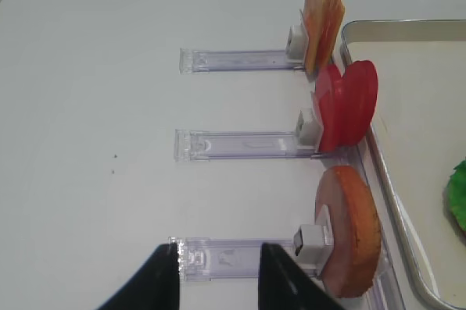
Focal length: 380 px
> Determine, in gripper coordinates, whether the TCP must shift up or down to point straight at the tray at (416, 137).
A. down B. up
A.
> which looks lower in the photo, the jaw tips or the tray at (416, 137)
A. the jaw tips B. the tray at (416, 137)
A.
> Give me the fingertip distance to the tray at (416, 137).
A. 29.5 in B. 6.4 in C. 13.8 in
C.
